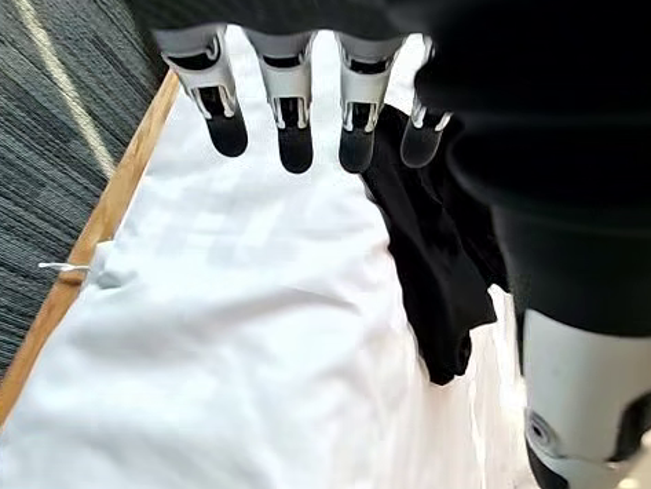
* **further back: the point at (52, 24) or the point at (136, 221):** The point at (52, 24)
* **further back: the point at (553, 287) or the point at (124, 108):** The point at (124, 108)
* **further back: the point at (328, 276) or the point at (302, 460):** The point at (328, 276)
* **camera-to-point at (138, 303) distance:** 30.8 centimetres
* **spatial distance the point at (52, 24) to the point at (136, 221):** 49.9 centimetres
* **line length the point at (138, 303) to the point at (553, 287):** 29.3 centimetres
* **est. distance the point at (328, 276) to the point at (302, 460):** 11.6 centimetres
